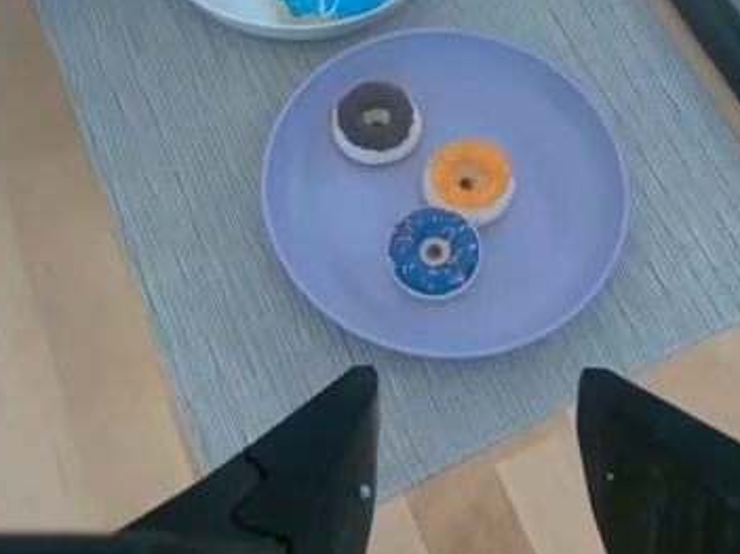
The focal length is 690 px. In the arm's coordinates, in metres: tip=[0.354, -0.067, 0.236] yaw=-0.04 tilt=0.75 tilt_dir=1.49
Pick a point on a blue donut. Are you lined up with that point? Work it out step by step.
Blue donut: at (437, 241)
Spot straight below the gripper: (414, 533)
Offset right in the image ~ 0.011 m
Offset up in the image ~ 0.144 m
Image right, in the arm's axes = (cos(yaw), sin(yaw)) = (cos(-0.04), sin(-0.04)) = (0.999, -0.040)
Image up, in the arm's axes = (-sin(yaw), cos(yaw)) = (0.040, 0.999)
Move = offset right * image right + offset up * image up = 0.011 * (0.999, -0.040) + 0.144 * (0.040, 0.999) = (0.017, 0.143) m
New position = tip + move = (0.354, -0.067) + (0.017, 0.143) = (0.371, 0.076) m
Length of the move = sqrt(0.017**2 + 0.143**2) = 0.144 m
Lined up (within 0.02 m)? 0.144 >= 0.02, so no
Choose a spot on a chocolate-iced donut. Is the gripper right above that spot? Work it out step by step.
Chocolate-iced donut: at (376, 116)
Spot straight below the gripper: (414, 533)
Offset right in the image ~ -0.023 m
Offset up in the image ~ 0.221 m
Image right, in the arm's axes = (cos(yaw), sin(yaw)) = (cos(-0.04), sin(-0.04)) = (0.999, -0.040)
Image up, in the arm's axes = (-sin(yaw), cos(yaw)) = (0.040, 0.999)
Move = offset right * image right + offset up * image up = -0.023 * (0.999, -0.040) + 0.221 * (0.040, 0.999) = (-0.014, 0.222) m
New position = tip + move = (0.354, -0.067) + (-0.014, 0.222) = (0.340, 0.155) m
Length of the move = sqrt((-0.014)**2 + 0.222**2) = 0.222 m
Lined up (within 0.02 m)? 0.222 >= 0.02, so no
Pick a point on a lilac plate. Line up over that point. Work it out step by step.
Lilac plate: at (488, 93)
Spot straight below the gripper: (414, 533)
Offset right in the image ~ 0.044 m
Offset up in the image ~ 0.249 m
Image right, in the arm's axes = (cos(yaw), sin(yaw)) = (cos(-0.04), sin(-0.04)) = (0.999, -0.040)
Image up, in the arm's axes = (-sin(yaw), cos(yaw)) = (0.040, 0.999)
Move = offset right * image right + offset up * image up = 0.044 * (0.999, -0.040) + 0.249 * (0.040, 0.999) = (0.054, 0.247) m
New position = tip + move = (0.354, -0.067) + (0.054, 0.247) = (0.408, 0.180) m
Length of the move = sqrt(0.054**2 + 0.247**2) = 0.253 m
Lined up to begin with (within 0.02 m)? 0.253 >= 0.02, so no
